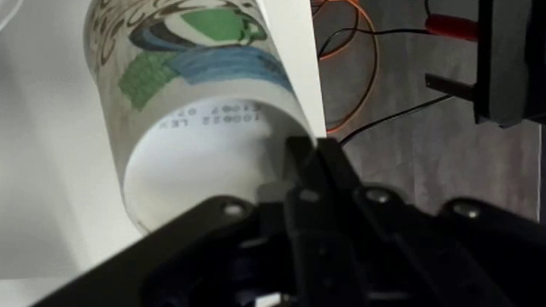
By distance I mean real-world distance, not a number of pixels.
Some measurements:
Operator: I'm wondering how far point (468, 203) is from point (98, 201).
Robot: Approx. 27.1 cm
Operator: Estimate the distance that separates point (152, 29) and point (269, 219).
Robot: Approx. 9.0 cm
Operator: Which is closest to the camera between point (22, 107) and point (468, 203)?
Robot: Point (468, 203)
